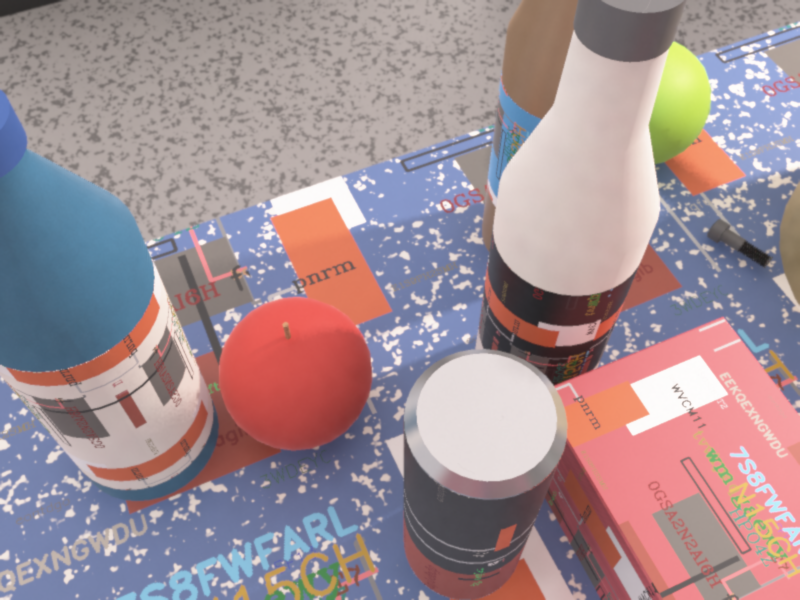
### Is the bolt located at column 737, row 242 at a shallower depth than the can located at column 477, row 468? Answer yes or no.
no

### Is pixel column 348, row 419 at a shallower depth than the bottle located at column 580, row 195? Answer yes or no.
no

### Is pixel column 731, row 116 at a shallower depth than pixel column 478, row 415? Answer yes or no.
no

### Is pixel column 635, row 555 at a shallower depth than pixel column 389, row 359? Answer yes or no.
yes

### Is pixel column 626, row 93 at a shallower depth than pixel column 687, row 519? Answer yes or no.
yes

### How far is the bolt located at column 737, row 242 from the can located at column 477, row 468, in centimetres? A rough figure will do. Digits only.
27

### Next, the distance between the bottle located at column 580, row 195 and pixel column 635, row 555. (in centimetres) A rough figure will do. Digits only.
14

